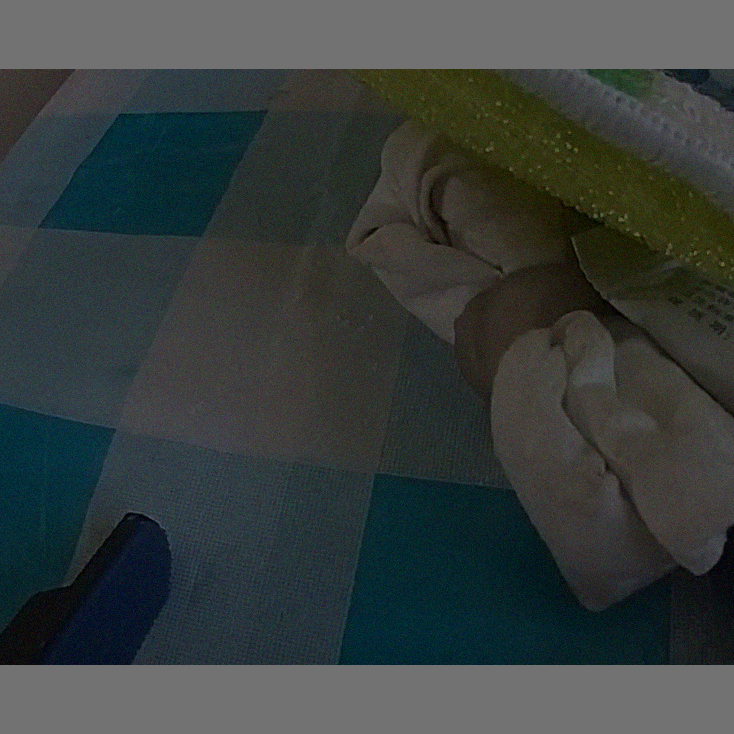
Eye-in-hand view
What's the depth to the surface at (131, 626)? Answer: Roughly 100 millimetres.
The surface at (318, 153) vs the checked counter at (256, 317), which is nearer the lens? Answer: The checked counter at (256, 317).
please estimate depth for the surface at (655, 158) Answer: Roughly 71 millimetres.
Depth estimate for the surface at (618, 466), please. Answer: Roughly 84 millimetres.
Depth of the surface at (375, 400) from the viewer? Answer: Roughly 134 millimetres from the viewpoint.
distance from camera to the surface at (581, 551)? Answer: 88 millimetres from the camera.
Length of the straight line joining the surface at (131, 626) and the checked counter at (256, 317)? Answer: About 75 millimetres, straight-line.
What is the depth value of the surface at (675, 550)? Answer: Roughly 80 millimetres from the viewpoint.
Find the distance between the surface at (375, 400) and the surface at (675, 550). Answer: I'd say 69 millimetres.
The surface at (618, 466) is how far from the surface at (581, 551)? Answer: They're about 14 millimetres apart.
